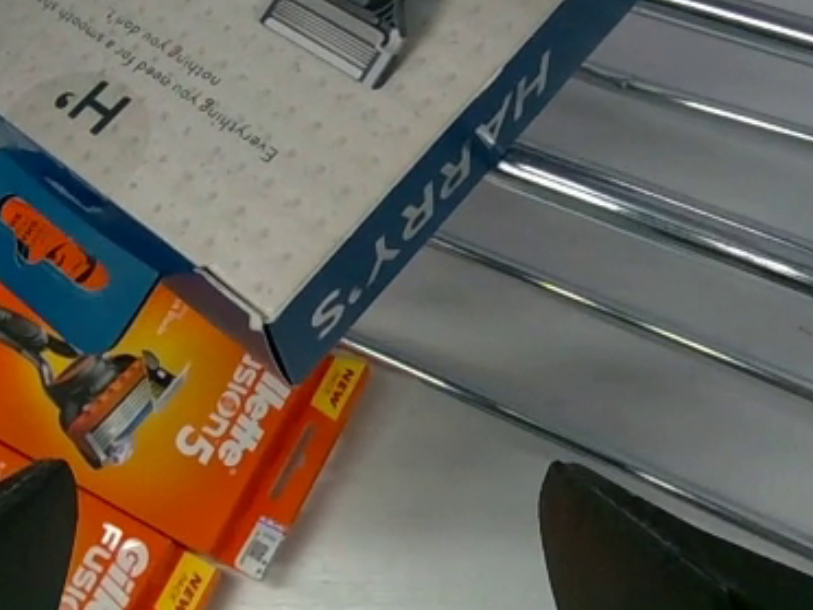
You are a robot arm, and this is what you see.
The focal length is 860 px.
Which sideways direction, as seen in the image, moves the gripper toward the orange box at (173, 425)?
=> left
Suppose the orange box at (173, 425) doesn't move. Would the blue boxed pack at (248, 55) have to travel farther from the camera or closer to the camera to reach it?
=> farther
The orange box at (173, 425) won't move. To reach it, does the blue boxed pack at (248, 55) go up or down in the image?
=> down
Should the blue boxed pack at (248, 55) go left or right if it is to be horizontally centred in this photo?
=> right
